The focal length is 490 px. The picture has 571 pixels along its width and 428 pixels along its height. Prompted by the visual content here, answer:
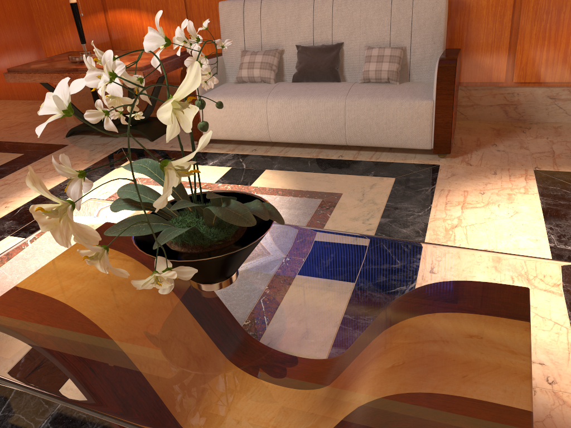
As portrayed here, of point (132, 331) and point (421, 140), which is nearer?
point (132, 331)

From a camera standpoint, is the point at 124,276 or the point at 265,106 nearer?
the point at 124,276

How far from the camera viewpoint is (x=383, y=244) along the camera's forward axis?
1301 mm

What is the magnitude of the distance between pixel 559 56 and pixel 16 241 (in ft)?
11.2

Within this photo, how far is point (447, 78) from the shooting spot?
9.14ft

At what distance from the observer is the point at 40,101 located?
536 centimetres

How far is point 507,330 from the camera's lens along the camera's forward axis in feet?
3.21

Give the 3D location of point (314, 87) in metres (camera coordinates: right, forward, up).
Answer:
(0.19, 3.25, 0.70)

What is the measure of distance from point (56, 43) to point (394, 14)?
3111mm

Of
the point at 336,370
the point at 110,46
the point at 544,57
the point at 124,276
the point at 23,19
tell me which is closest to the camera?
the point at 124,276

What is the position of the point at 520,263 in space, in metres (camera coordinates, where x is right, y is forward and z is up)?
(0.56, 1.17, -0.17)

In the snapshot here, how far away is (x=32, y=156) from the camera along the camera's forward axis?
371 cm

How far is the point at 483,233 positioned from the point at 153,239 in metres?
1.59

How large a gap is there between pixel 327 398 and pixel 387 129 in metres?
2.34

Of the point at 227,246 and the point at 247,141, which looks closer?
the point at 227,246

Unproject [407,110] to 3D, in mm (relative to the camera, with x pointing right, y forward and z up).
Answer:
(724, 2937, 501)

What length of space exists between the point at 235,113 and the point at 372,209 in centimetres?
130

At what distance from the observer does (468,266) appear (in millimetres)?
1181

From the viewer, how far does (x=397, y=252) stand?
1260 mm

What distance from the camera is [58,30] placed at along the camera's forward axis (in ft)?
14.6

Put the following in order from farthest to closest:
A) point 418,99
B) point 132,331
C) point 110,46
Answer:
point 110,46, point 418,99, point 132,331

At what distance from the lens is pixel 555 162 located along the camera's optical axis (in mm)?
2830

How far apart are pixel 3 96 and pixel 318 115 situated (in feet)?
13.7
